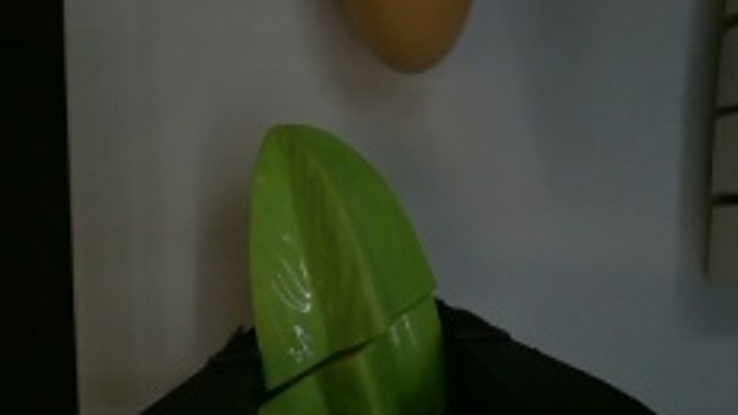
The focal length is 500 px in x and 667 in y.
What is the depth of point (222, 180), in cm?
17.1
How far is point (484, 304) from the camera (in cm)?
18.1
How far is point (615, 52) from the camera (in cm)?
18.4
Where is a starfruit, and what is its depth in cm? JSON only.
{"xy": [337, 314], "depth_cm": 10.5}
